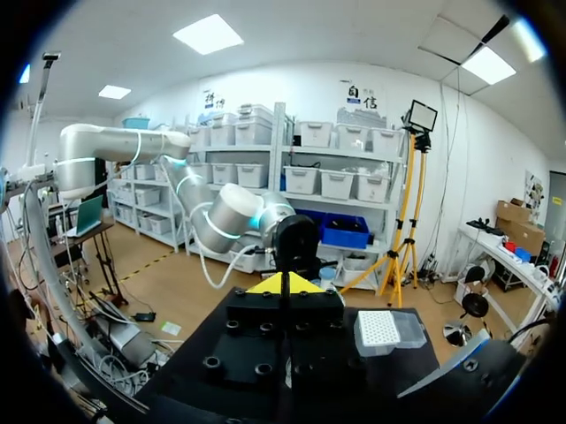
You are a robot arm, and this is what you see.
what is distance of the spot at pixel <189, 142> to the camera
23.0 in
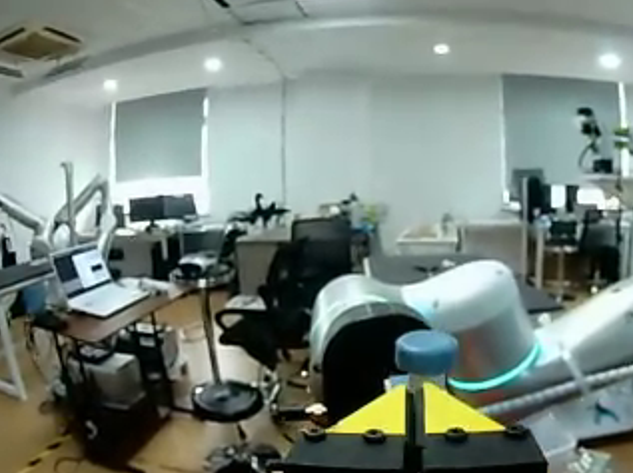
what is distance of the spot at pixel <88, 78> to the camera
159.3 in
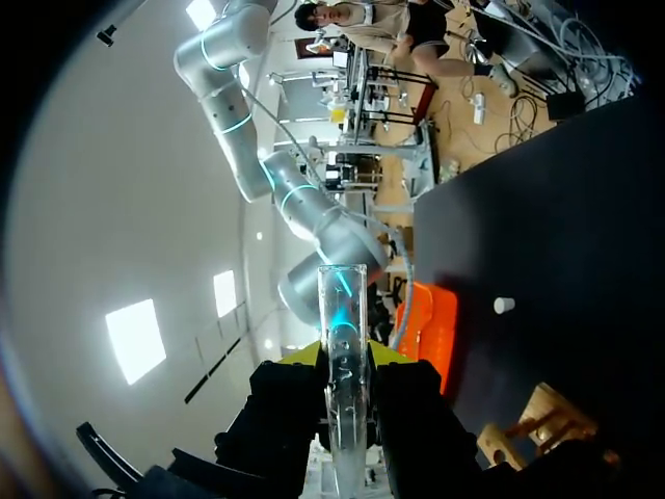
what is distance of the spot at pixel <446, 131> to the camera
61.8 in
